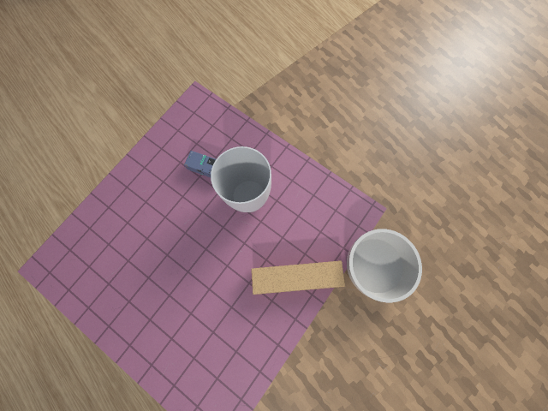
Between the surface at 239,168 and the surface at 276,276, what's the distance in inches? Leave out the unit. 6.7
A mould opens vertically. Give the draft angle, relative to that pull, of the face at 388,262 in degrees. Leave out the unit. 90
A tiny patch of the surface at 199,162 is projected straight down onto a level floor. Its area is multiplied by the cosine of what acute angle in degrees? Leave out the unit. 0
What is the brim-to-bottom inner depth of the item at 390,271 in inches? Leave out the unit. 1.5
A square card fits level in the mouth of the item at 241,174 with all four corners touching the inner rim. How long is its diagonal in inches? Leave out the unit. 2.9
